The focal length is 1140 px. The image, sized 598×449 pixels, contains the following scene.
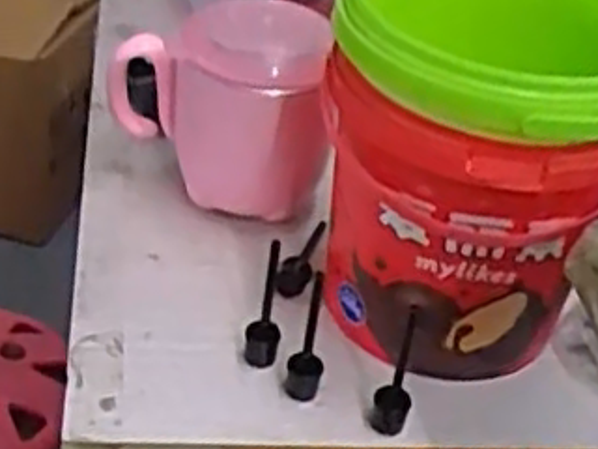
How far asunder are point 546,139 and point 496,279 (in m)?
0.073

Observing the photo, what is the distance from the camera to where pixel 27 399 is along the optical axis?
134.9cm

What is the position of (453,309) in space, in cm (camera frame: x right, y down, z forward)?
(6.3, 3.5, 47.0)

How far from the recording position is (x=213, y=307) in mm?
509

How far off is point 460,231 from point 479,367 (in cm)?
8.3

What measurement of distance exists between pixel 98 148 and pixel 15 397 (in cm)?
83.5

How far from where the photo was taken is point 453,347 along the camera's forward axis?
48.4 cm

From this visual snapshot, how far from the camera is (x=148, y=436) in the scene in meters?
0.449

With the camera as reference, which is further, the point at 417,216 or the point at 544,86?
the point at 417,216

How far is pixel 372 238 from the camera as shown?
18.54 inches

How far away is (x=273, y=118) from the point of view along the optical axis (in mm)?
519

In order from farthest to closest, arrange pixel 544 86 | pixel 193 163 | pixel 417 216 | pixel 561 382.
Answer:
pixel 193 163 → pixel 561 382 → pixel 417 216 → pixel 544 86

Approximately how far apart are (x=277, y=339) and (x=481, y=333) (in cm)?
8.6

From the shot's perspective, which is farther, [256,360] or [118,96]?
[118,96]

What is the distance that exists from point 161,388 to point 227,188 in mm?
121

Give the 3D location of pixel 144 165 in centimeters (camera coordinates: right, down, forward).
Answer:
(-8.0, -3.1, 59.4)

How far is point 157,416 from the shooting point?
459mm

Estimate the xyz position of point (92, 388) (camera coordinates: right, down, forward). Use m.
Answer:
(-0.085, 0.068, 0.469)

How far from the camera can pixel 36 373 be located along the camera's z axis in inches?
54.48

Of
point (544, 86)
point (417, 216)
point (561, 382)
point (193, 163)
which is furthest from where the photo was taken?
point (193, 163)

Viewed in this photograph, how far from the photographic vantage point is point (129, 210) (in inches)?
22.61

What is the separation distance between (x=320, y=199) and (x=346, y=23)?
134 millimetres
